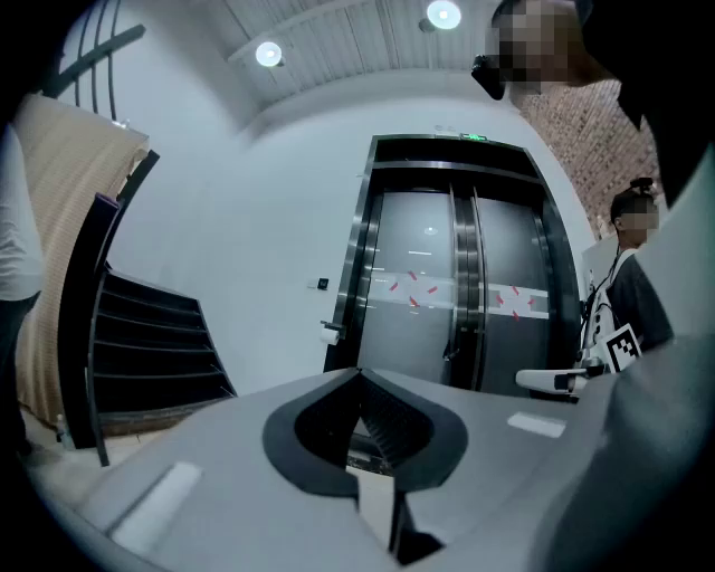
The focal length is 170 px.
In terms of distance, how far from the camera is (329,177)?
1687 millimetres

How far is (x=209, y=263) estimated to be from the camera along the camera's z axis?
1.819 metres

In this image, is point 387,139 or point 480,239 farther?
point 387,139

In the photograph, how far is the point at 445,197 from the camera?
4.863ft

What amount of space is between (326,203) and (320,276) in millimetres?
769

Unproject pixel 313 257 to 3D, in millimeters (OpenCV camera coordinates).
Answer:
(-378, -236, 1413)

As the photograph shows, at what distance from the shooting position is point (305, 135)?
2.209 meters

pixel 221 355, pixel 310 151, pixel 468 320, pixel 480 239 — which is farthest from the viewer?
pixel 310 151

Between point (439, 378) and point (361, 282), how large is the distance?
38.64 inches

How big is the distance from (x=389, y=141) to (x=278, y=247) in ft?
5.891

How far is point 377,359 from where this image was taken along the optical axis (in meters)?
1.242

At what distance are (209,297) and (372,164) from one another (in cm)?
241.3

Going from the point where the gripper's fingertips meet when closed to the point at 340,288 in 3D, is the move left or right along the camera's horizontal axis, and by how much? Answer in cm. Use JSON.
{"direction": "left", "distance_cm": 13.5}

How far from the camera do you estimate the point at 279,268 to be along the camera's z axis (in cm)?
147.1

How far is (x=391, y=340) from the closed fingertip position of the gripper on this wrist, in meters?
1.232

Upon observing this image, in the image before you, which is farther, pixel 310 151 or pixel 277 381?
pixel 310 151

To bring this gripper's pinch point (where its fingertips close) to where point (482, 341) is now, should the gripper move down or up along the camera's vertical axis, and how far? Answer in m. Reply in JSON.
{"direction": "down", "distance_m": 0.360}

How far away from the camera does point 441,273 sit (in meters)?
1.297

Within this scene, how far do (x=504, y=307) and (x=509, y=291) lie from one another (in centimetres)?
15.9

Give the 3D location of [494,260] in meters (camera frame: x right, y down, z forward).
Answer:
(1.175, -0.207, 1.209)

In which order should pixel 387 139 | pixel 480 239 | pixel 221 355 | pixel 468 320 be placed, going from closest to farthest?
pixel 468 320 < pixel 480 239 < pixel 221 355 < pixel 387 139

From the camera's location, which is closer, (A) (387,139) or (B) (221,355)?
(B) (221,355)

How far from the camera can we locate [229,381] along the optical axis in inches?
50.74

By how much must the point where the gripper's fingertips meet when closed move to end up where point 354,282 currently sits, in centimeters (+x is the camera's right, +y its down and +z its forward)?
(-2.9, -7.6, 122.1)

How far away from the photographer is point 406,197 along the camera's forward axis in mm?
1585

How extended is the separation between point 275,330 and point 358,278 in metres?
0.821

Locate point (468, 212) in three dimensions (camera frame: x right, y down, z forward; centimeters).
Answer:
(106.1, -69.0, 136.9)
